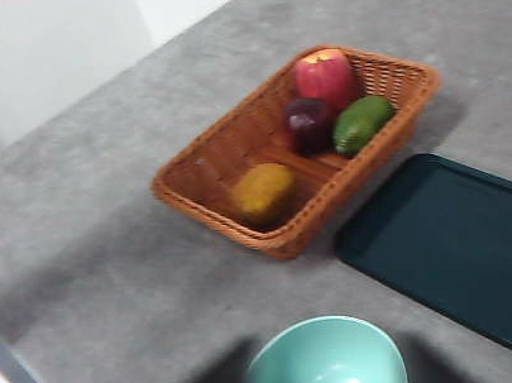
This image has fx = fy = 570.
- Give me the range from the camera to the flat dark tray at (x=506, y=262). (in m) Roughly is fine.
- Approximately 0.50 m
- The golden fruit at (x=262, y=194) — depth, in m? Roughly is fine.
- Approximately 0.55 m
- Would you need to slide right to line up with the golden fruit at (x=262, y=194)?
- No
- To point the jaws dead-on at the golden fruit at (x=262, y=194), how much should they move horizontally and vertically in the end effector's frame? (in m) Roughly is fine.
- Left: 0.06 m / down: 0.11 m
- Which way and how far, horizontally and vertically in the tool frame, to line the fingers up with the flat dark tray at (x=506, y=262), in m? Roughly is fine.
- Right: 0.16 m / down: 0.15 m
